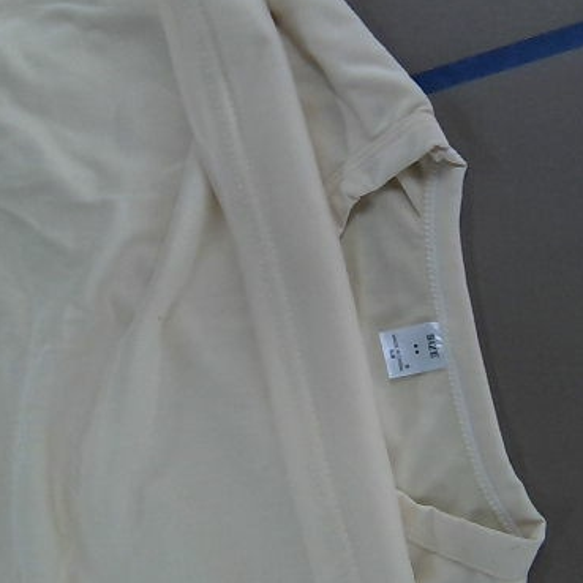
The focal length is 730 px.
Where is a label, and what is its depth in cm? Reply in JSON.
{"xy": [413, 349], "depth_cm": 31.3}
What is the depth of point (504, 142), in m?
0.303
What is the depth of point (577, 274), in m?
0.295
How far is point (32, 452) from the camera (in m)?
0.363
